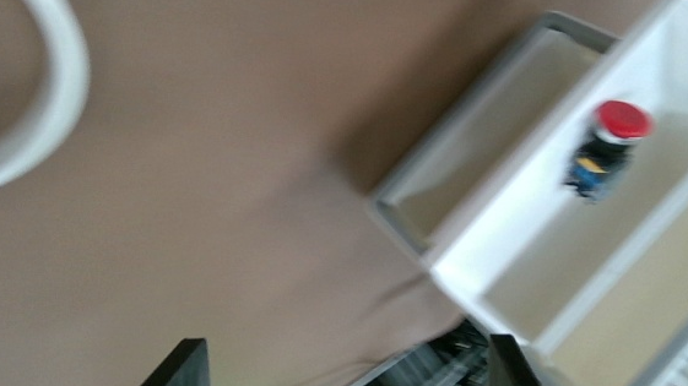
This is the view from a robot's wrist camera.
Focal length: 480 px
Looking from the camera, where would a wedge on the white curved hook at (54,112) stop it from drifting sideways into the red-capped button at (624,119), right or left?
[a] left
[b] right
=> b
To spot the white curved hook at (54,112) near the end of an edge-to-edge sweep of the photo, should the sweep begin at the right or left edge?
[a] left
[b] right
=> b
